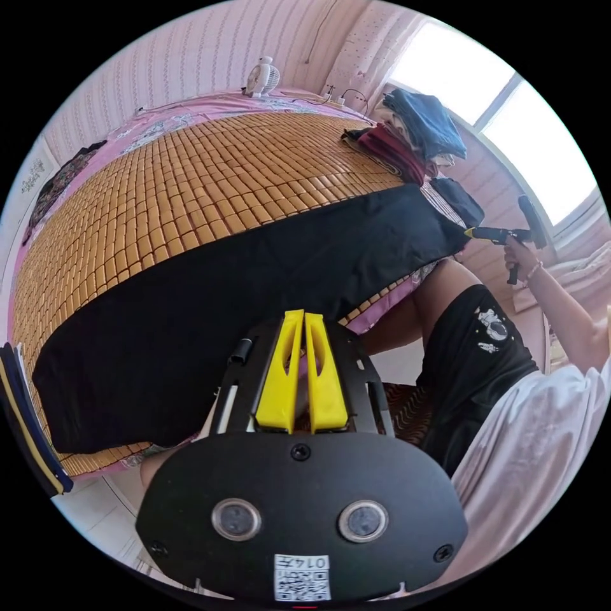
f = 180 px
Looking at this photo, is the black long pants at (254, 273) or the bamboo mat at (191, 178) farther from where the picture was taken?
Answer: the bamboo mat
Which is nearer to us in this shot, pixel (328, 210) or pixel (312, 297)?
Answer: pixel (312, 297)
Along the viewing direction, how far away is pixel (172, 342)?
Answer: about 19.5 cm
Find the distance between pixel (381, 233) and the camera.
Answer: about 33.5 cm
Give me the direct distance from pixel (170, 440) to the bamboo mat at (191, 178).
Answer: about 50.6 cm
